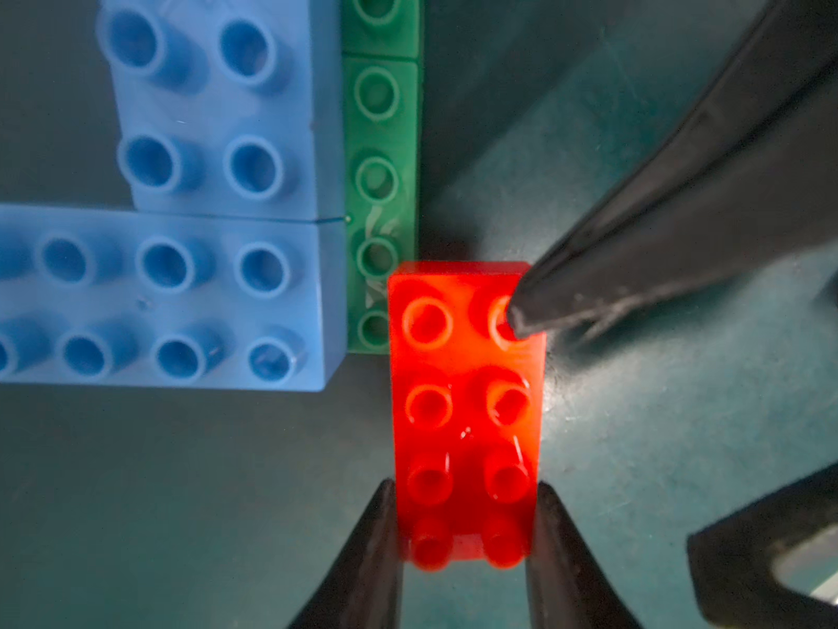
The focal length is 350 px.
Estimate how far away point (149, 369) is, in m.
0.07
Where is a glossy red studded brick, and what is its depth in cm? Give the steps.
Position in the image: (467, 374)
Opposite edges: (393, 416), (541, 411)
Size in pixels = √((541 - 393)² + (416 - 411)²) = 148 px
Actual size ≈ 3.4 cm
Depth = focal length · actual size / size in pixels = 350 · 3.4 / 148 = 8.0 cm
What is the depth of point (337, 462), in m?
0.12
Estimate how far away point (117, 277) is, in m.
0.07
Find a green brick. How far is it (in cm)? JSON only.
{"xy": [380, 84], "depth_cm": 7.8}
